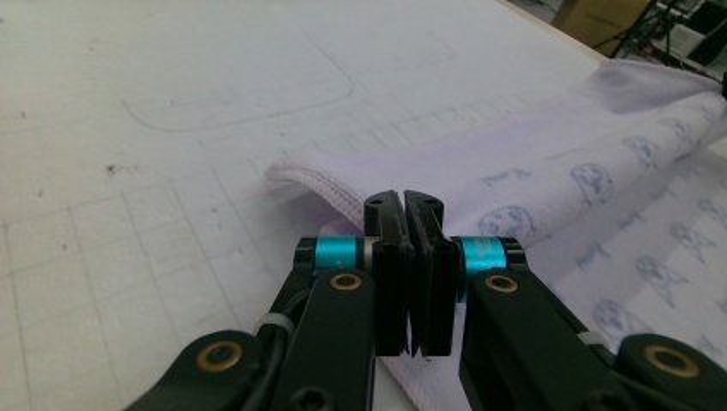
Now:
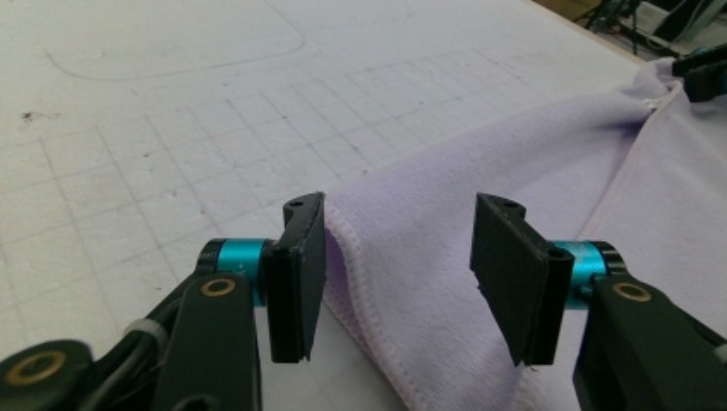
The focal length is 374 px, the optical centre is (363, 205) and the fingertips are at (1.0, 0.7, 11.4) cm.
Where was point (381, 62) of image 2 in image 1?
[426, 109]
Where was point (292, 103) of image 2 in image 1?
[344, 155]
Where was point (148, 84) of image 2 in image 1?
[212, 135]
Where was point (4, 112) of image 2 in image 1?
[90, 165]
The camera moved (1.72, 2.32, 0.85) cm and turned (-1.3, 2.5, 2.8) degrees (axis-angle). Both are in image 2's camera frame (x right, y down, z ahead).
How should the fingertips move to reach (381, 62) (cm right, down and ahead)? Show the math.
Same point in image 1: (426, 109)
Lens distortion: small
With the camera's turn undone = (426, 109) rotated by (1.3, -2.5, -2.8) degrees = (405, 98)
Parallax in y = 98 − 62 = 36 px
Pixels from centre = 98 − 205 = -107 px
Depth = (focal length × move down − pixels from centre × move ahead) / parallax = (374 × 2.32 − (-107) × 0.85) / 36 = (867.68 − (-90.95)) / 36 = 958.63 / 36 = 26.6 cm
Right of the camera = (x − centre x) × depth / focal length = (381 − 363) × 26.6 / 374 = 1.3 cm
Down from the camera = (y − centre y) × depth / focal length = (62 − 205) × 26.6 / 374 = -10.2 cm
From the fingertips = (right, down, depth) − fingertips = (1.3, -10.2, 26.6) − (1.0, 0.7, 11.4) = (0.3, -10.9, 15.2) cm
Between the fingers? no
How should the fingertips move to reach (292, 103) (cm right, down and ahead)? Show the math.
Same point in image 1: (344, 155)
Lens distortion: small
With the camera's turn undone = (344, 155) rotated by (1.3, -2.5, -2.8) degrees = (325, 148)
Parallax in y = 148 − 103 = 45 px
Pixels from centre = 148 − 205 = -57 px
Depth = (focal length × move down − pixels from centre × move ahead) / parallax = (374 × 2.32 − (-57) × 0.85) / 45 = (867.68 − (-48.45)) / 45 = 916.13 / 45 = 20.4 cm
Right of the camera = (x − centre x) × depth / focal length = (292 − 363) × 20.4 / 374 = -3.9 cm
Down from the camera = (y − centre y) × depth / focal length = (103 − 205) × 20.4 / 374 = -5.6 cm
From the fingertips = (right, down, depth) − fingertips = (-3.9, -5.6, 20.4) − (1.0, 0.7, 11.4) = (-4.9, -6.3, 9.0) cm
Between the fingers? no
